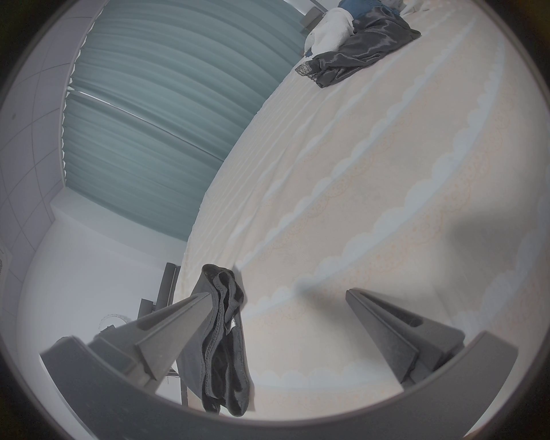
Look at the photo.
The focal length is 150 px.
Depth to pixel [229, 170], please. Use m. 0.717 metres.
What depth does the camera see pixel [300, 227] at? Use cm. 15.2 centimetres.
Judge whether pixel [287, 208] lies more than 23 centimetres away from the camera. No.
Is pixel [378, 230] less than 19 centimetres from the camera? Yes.
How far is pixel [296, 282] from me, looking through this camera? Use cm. 12.8 centimetres.
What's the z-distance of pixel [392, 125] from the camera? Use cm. 9.9 centimetres.
